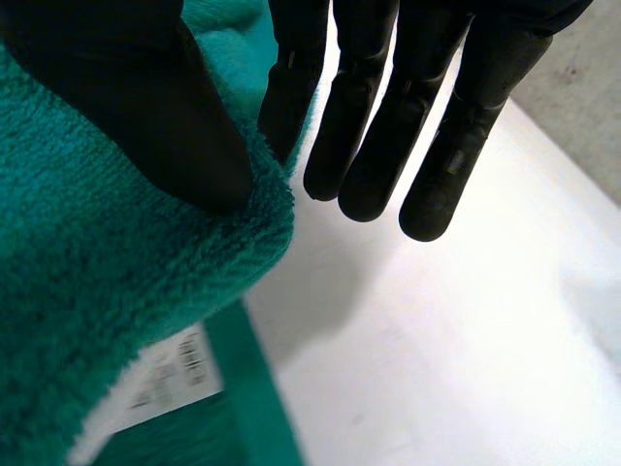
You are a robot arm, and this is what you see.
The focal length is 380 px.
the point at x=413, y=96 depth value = 125 mm
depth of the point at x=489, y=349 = 201 mm
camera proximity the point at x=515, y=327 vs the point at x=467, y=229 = the point at x=515, y=327
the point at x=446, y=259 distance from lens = 228 mm
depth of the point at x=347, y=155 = 137 mm
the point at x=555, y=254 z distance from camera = 313 mm
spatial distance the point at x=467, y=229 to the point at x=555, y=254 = 110 mm
